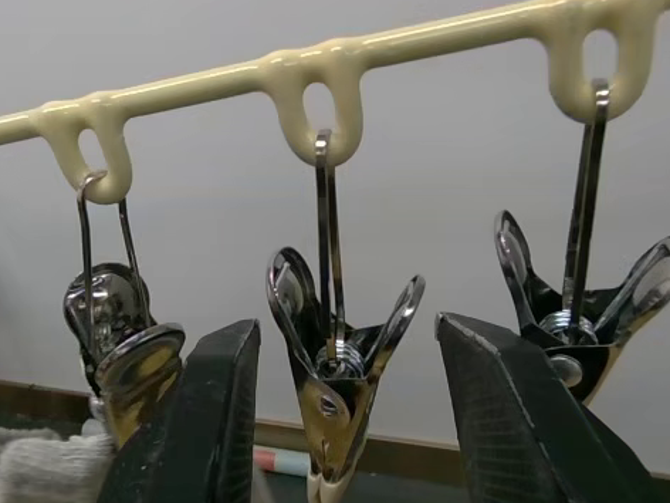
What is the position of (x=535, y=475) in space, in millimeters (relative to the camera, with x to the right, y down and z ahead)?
(24, 26, 65)

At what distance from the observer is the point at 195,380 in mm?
75

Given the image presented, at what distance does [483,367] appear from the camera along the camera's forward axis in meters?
0.084

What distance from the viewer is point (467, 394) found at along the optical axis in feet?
0.300

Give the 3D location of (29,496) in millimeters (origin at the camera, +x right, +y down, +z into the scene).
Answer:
(-70, 56, 120)

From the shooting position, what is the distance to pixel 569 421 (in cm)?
6.9

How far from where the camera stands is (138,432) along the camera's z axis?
69 mm

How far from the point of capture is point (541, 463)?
0.064 meters

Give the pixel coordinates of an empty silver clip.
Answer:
[334,361]

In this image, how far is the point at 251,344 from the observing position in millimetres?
90

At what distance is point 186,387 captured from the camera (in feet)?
0.242
